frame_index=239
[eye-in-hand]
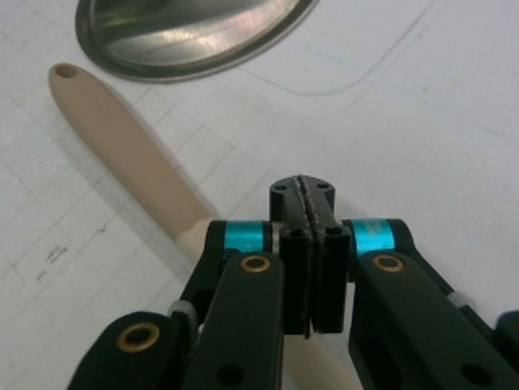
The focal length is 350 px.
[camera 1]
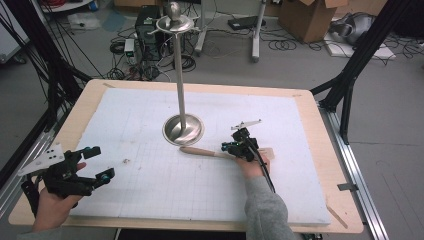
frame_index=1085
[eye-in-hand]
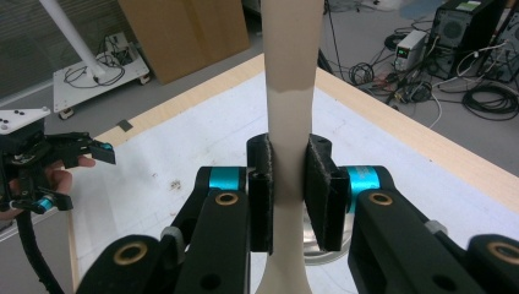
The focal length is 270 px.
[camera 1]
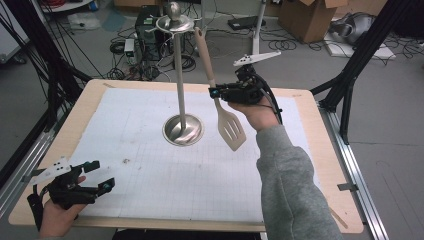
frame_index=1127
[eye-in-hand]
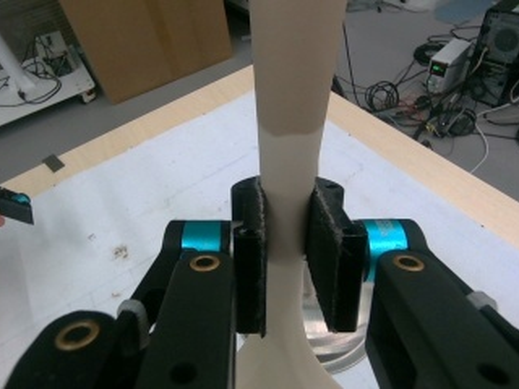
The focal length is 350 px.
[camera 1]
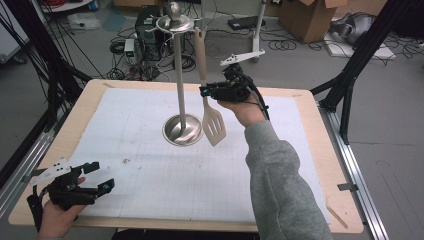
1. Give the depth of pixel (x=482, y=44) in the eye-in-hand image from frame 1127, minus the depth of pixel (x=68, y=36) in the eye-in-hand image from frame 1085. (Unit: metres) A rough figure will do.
-0.39 metres
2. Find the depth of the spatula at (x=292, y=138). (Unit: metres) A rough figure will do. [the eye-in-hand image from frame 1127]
around 0.08 metres
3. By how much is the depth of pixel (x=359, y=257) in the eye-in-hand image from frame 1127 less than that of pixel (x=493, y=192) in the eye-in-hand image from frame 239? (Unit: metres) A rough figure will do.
0.04 metres
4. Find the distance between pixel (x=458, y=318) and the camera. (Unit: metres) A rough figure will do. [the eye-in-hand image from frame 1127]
around 0.05 metres
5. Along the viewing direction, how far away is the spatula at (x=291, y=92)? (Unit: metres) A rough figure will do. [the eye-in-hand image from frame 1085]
around 0.08 metres
